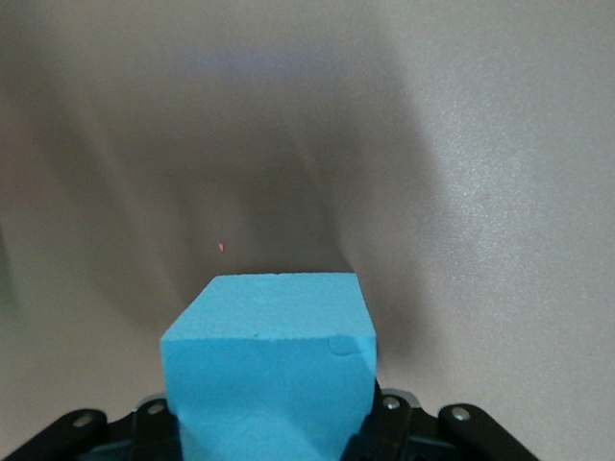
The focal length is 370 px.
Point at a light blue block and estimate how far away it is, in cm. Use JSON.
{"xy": [270, 354], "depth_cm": 10.0}
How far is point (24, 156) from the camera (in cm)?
16.7
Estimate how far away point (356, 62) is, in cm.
13.7
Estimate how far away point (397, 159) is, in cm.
14.0
